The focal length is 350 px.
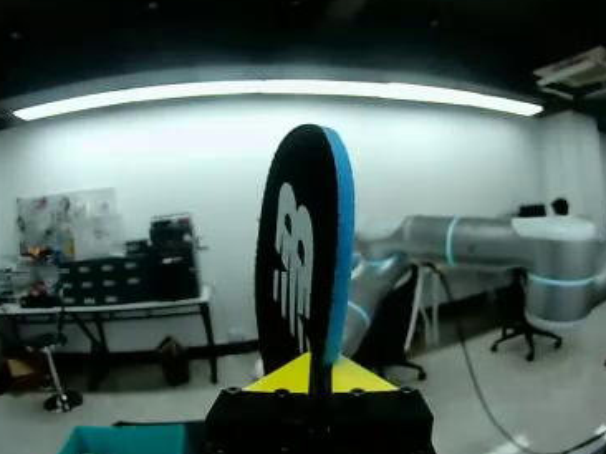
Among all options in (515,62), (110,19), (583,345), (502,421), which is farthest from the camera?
(515,62)

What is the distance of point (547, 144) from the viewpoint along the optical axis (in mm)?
4089

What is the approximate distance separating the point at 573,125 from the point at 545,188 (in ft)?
3.392

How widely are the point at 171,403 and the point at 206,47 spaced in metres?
2.996

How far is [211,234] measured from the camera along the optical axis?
310.5 centimetres

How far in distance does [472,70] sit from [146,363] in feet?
15.364

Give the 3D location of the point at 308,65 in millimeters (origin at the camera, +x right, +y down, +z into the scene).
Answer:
(40, -1495, 3003)

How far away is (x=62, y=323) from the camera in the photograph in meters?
2.094

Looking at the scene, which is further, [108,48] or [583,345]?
[108,48]

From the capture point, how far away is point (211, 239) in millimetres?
3105

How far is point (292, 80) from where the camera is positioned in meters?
2.818

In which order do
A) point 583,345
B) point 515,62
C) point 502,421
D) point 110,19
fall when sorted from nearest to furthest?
1. point 502,421
2. point 583,345
3. point 110,19
4. point 515,62

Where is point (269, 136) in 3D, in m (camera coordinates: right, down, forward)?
(-0.328, -0.858, 3.252)

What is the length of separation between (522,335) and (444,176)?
1.930 m

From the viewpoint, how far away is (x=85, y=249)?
2534mm

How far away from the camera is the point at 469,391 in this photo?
2084 millimetres

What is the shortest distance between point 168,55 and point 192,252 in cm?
176.1

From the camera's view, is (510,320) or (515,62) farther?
(515,62)

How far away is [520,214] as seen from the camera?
148.02 inches

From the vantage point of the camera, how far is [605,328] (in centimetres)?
235.5

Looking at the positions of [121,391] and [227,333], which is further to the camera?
[227,333]

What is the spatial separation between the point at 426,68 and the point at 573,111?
2566mm

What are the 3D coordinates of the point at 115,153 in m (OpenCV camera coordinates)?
(-1.795, -0.690, 2.937)
